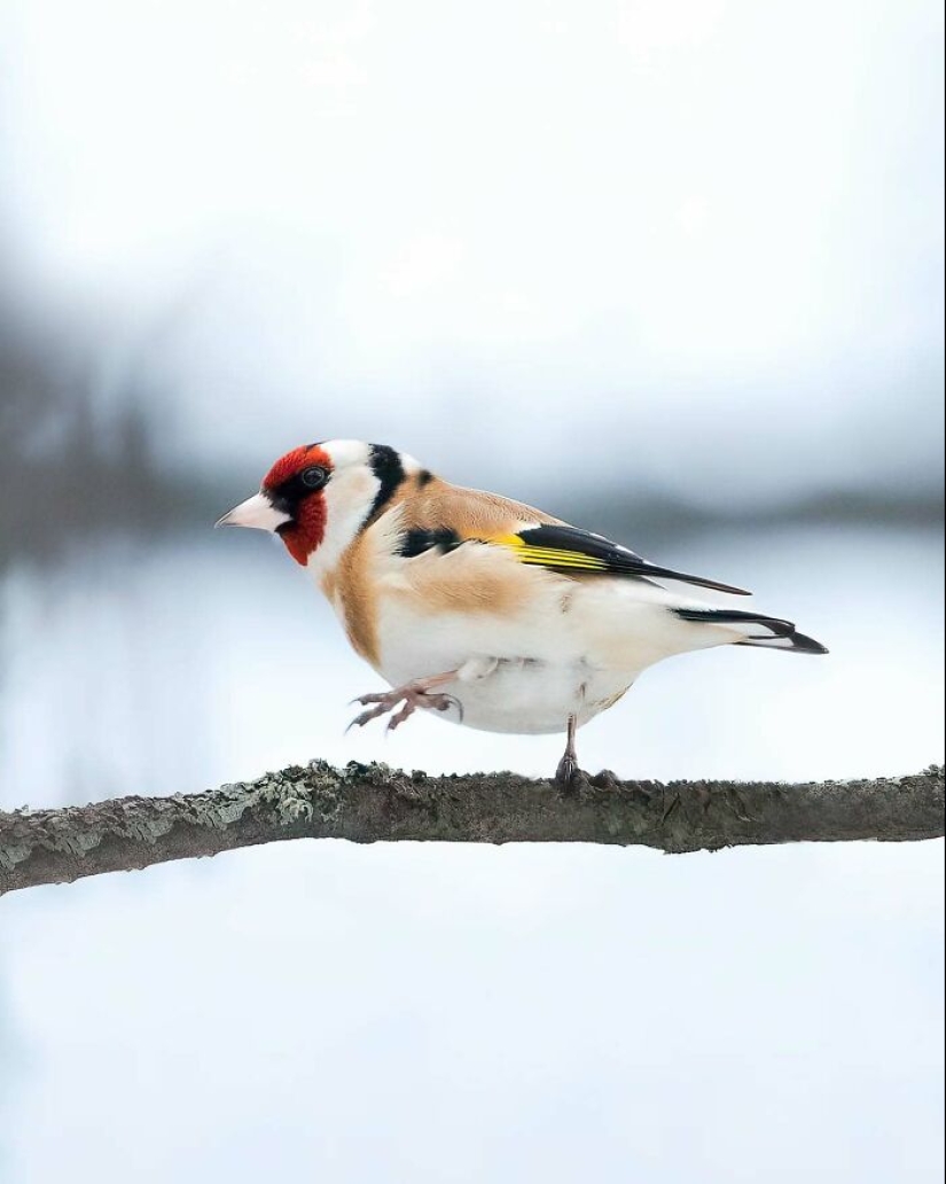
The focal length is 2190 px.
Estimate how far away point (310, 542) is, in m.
0.439
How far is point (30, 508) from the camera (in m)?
0.536
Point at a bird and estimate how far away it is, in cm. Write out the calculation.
Position in the image: (486, 596)
Endpoints: (231, 511), (823, 653)
Size in pixels = √((823 - 231)² + (653 - 511)²) = 609 px
True size ≈ 12.0 cm
Distance from the camera = focal length × true size / size in pixels = 2190 × 12.0 / 609 = 43.2 cm
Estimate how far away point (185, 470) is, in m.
0.529
